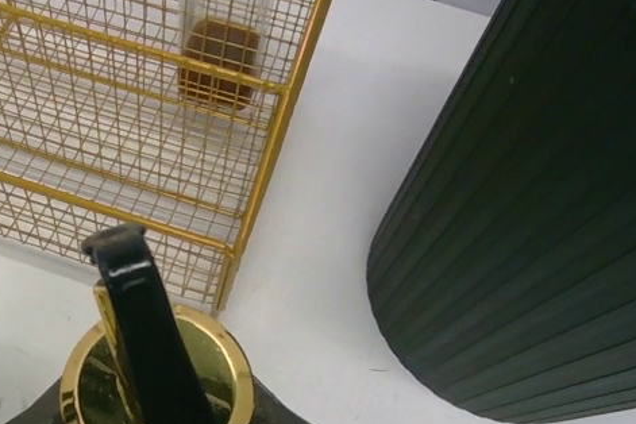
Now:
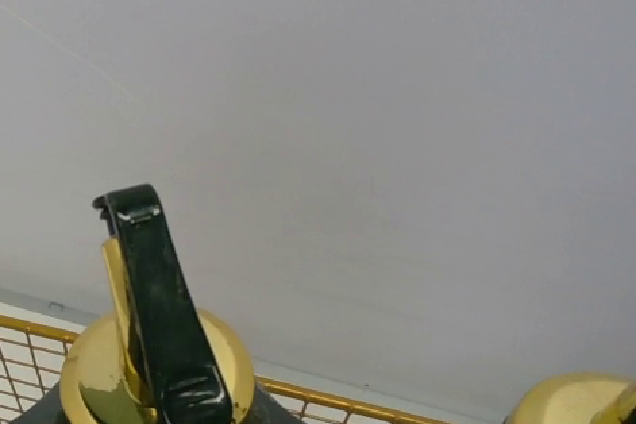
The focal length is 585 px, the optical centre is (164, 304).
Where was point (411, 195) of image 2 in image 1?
out of view
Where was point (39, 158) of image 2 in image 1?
out of view
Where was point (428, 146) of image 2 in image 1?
out of view
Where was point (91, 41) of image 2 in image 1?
out of view
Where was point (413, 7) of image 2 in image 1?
out of view
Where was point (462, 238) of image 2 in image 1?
out of view
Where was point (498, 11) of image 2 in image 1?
out of view
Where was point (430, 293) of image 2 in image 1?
out of view
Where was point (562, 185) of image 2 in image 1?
out of view
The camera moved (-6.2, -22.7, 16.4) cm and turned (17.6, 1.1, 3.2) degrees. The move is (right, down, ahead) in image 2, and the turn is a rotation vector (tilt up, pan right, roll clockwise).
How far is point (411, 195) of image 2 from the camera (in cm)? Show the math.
Match in image 1: out of view, so can't triangulate
Estimated depth ≈ 32.8 cm
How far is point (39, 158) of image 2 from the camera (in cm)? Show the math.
Match in image 1: out of view, so can't triangulate
Estimated depth ≈ 40.0 cm
